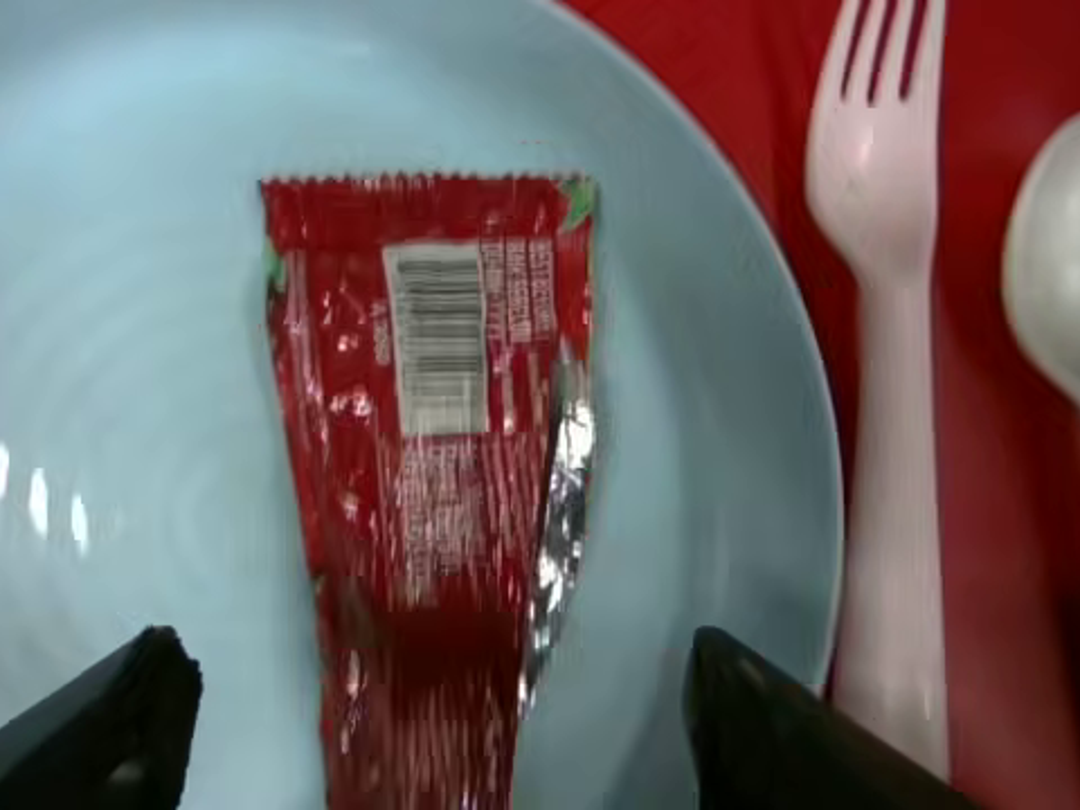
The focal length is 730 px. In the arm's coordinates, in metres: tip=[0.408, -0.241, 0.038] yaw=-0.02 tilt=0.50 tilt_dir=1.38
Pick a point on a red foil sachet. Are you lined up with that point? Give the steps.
Red foil sachet: at (430, 453)
Where the gripper would land: (421, 612)
Gap right in the picture ≈ 0.001 m
Gap up in the picture ≈ 0.027 m
Picture right, in the arm's axes = (cos(yaw), sin(yaw)) = (cos(-0.02), sin(-0.02)) = (1.000, -0.020)
Picture up, in the arm's axes = (-sin(yaw), cos(yaw)) = (0.020, 1.000)
Move = gap right × picture right + gap up × picture up = 0.001 × (1.000, -0.020) + 0.027 × (0.020, 1.000) = (0.002, 0.027) m
Goal = tip + move = (0.408, -0.241) + (0.002, 0.027) = (0.410, -0.214) m
Length of the move = √(0.002² + 0.027²) = 0.027 m
Lined up (within 0.02 m)? 0.027 ≥ 0.02, so no
